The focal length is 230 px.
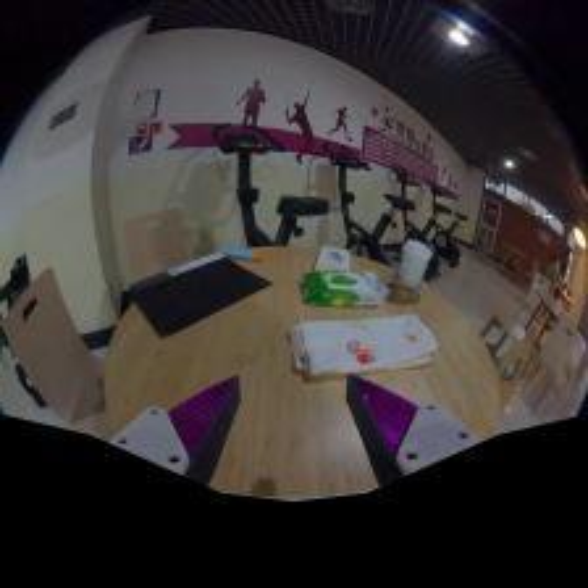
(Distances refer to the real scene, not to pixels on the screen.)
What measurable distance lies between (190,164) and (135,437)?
6.605 feet

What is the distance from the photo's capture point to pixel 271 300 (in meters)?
0.54

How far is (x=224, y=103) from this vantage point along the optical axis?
4.508 ft

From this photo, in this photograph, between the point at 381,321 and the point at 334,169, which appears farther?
the point at 334,169

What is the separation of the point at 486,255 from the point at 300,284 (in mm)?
7192

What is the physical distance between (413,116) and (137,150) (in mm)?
4055

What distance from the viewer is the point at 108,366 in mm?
291

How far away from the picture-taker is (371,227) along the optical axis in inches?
124.65

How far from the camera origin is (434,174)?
3.63 meters

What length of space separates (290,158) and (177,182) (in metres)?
1.12

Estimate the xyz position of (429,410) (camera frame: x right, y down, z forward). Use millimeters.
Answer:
(65, 57, 85)

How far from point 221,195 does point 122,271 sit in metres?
1.13

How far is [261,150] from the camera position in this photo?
1405 mm

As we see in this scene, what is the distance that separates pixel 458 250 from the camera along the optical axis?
3.44 m

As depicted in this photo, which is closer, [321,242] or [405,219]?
[321,242]

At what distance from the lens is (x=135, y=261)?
3.434 feet

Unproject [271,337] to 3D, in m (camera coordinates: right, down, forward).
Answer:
(-0.043, 0.084, 0.429)

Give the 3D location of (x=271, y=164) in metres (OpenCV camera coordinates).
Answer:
(-0.216, -1.237, 1.951)

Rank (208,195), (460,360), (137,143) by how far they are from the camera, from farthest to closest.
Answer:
(208,195) > (137,143) > (460,360)

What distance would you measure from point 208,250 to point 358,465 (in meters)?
2.10

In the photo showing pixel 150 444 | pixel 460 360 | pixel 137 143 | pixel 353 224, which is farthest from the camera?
pixel 353 224

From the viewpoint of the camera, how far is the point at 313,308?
20.81 inches

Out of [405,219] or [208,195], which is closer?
[208,195]
